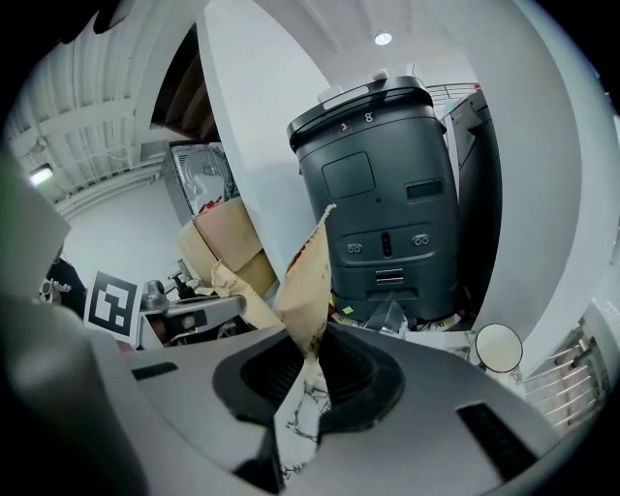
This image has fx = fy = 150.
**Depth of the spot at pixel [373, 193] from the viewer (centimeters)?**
42 cm.

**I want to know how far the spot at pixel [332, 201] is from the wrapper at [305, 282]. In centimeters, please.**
46 cm.

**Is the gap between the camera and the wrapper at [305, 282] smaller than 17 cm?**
Yep.

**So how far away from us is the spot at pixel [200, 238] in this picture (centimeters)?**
48 cm.

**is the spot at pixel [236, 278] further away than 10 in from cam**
Nope.

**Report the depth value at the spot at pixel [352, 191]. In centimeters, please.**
44 cm.

